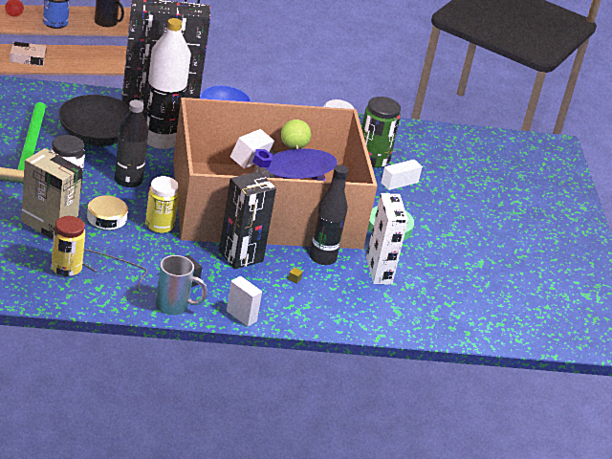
**Question:** Is the width of the can @ [107, 212] above 0.1 m?
A) No B) Yes
**Answer:** A

**Question:** Camera distance of the nut @ [262, 158]?
A) 4.79 m B) 3.37 m
**Answer:** B

